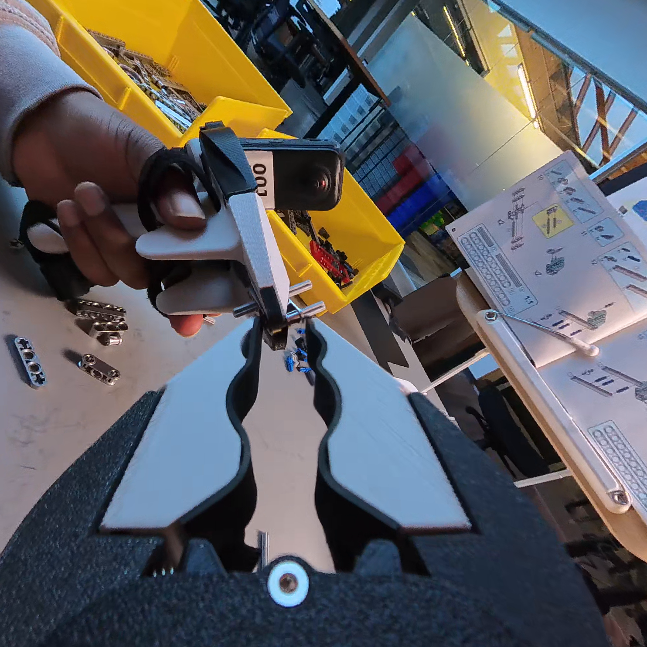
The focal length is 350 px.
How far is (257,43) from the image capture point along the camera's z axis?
302.9 centimetres

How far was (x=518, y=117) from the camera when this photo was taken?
14.658 ft

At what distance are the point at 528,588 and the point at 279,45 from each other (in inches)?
150.64

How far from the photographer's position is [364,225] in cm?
67.7

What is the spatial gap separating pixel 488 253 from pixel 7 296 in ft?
1.374

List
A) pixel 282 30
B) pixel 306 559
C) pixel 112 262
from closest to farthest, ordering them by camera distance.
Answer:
pixel 112 262
pixel 306 559
pixel 282 30

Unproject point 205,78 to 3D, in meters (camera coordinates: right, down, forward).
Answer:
(-0.192, -0.379, 0.579)

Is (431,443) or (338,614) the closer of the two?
(338,614)

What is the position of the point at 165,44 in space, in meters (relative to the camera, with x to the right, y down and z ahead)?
(-0.244, -0.414, 0.553)

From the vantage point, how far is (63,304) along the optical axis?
8.24 inches

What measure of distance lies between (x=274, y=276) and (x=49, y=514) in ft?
0.345

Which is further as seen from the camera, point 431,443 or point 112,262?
point 112,262

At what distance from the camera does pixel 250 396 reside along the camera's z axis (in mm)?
103

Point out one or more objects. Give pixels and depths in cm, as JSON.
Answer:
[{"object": "stand", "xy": [554, 410], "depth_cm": 34.3}, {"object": "assembly", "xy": [297, 310], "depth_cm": 14.8}]

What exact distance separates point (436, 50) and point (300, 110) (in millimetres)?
1952

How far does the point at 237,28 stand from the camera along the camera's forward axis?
3.974 m

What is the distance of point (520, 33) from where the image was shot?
184.19 inches

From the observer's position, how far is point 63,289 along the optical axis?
19.8 centimetres
